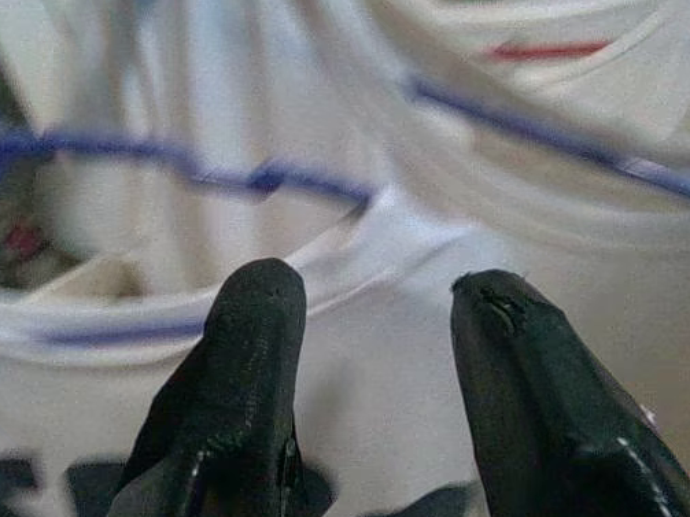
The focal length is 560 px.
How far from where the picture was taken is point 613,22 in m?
0.342

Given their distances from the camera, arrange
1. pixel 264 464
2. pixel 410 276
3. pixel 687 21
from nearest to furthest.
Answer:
pixel 264 464, pixel 410 276, pixel 687 21

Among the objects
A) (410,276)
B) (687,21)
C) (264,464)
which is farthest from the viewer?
(687,21)

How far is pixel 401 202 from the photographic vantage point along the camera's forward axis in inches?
6.21

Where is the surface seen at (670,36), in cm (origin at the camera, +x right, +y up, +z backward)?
(20.2, 13.9, -34.9)

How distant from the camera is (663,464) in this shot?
6.1cm

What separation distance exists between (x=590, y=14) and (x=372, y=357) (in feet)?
0.904

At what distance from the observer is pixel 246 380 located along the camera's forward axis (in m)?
0.067

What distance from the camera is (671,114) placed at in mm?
377

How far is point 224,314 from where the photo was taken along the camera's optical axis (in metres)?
0.078

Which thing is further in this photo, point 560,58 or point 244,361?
point 560,58

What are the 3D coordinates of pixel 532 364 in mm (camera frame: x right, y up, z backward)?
(23, -13, -68)

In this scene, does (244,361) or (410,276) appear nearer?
(244,361)

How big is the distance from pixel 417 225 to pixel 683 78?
305 millimetres

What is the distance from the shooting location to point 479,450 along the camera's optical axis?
85 millimetres

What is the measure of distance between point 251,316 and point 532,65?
32.9 cm

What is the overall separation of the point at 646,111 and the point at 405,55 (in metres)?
0.169

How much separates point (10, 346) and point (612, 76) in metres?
0.364

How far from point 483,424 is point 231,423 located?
0.128ft

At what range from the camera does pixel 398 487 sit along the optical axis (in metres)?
0.234

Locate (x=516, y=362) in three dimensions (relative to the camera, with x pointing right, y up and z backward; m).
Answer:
(0.022, -0.013, -0.071)

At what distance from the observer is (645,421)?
6.3cm
